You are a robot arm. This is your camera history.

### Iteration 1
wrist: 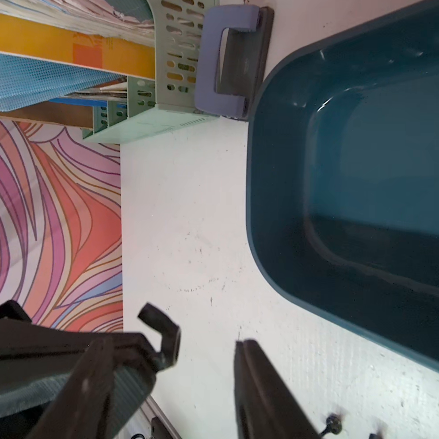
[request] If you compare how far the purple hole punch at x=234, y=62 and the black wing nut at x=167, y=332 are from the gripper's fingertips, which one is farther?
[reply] The purple hole punch.

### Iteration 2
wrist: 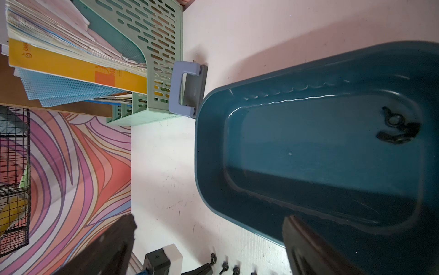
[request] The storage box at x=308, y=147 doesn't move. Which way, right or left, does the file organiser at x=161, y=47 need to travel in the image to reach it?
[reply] Right.
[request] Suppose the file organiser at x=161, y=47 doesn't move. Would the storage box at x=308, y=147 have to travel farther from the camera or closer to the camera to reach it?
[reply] Farther.
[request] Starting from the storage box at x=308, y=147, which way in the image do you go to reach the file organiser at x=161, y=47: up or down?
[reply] Up.
